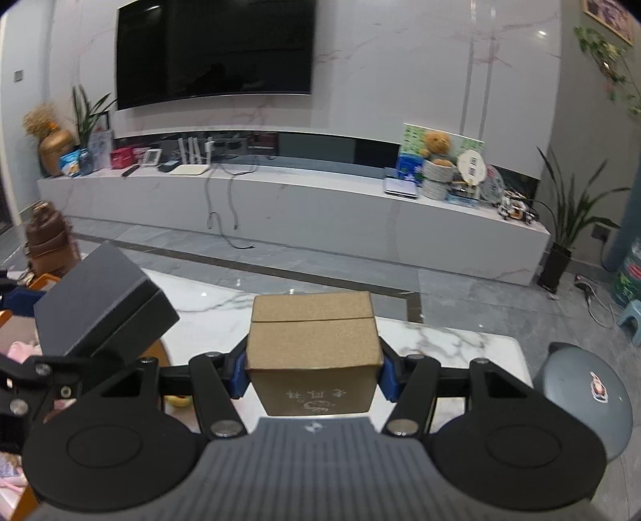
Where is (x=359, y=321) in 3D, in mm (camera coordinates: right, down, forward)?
(19, 21, 125)

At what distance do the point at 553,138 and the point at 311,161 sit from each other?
127.8 centimetres

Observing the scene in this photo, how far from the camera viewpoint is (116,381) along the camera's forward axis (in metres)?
0.072

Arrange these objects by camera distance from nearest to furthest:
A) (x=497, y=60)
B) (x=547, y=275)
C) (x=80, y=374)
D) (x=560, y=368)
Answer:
(x=80, y=374) → (x=560, y=368) → (x=497, y=60) → (x=547, y=275)

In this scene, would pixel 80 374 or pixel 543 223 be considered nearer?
pixel 80 374

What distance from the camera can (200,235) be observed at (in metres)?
1.463

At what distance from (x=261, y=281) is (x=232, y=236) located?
1.277 feet

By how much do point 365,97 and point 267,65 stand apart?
18.32 inches

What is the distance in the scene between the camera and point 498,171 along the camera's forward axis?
4.017 ft

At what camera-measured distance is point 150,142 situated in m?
1.546

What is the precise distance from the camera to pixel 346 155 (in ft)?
4.633

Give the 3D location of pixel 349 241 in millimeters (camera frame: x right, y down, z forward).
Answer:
(152, -131, 1323)

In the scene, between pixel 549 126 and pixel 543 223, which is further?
pixel 543 223

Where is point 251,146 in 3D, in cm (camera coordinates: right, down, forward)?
(-33.1, -64.9, 145.3)

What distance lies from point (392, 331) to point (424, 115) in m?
1.170

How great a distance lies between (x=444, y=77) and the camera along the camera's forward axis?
3.454 feet

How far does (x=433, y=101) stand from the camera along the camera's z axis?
3.716 feet

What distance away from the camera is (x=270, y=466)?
1.72 inches

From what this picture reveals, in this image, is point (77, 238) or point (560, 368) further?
point (77, 238)

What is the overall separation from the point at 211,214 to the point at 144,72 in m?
0.931

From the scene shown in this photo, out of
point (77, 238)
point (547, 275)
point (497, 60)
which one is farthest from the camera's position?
point (77, 238)

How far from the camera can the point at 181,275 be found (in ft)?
3.847

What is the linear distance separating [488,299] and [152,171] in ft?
5.846
